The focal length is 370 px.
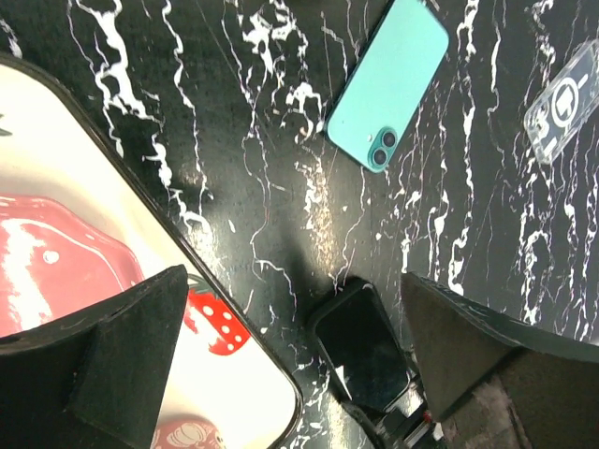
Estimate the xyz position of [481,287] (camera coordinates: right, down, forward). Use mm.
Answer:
(216, 71, 434)

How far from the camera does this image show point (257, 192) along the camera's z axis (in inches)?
11.18

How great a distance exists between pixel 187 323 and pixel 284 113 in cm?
17.6

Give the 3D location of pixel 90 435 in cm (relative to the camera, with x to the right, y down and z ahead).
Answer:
(-4.7, 4.6, 8.0)

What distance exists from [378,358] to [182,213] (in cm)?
22.9

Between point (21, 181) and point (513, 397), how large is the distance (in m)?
0.253

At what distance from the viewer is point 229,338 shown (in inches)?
11.39

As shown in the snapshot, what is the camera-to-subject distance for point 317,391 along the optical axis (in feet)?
1.145

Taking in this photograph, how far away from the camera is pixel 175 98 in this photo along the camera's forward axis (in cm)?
24.5

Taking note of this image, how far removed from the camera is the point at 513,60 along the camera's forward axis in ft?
1.263

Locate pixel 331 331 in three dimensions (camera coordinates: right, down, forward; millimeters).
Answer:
(27, 92, 324)

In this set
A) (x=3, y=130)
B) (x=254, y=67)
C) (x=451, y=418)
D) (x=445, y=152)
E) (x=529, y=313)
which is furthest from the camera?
(x=529, y=313)

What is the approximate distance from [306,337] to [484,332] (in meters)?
0.260

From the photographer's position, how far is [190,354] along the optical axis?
0.918 feet

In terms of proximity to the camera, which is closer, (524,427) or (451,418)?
(524,427)

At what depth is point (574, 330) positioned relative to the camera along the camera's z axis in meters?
0.559

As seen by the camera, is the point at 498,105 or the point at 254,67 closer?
the point at 254,67

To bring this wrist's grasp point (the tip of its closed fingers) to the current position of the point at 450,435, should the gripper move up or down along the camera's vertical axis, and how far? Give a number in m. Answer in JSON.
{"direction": "down", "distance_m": 0.039}

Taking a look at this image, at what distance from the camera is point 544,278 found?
492mm

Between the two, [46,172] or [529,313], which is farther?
[529,313]

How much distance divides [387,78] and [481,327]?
0.888 ft

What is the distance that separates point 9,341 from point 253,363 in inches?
9.66

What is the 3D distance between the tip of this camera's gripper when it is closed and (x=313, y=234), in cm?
16.5

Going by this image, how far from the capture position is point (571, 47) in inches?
16.74

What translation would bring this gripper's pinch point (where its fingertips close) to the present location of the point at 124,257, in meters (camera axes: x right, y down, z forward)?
(-0.109, -0.001, 0.078)

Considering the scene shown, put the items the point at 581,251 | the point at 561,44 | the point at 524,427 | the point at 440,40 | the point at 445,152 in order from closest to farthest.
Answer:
the point at 524,427 → the point at 440,40 → the point at 445,152 → the point at 561,44 → the point at 581,251

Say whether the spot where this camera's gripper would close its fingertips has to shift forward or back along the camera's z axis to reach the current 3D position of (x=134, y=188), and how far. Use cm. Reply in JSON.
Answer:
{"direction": "forward", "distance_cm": 8.0}
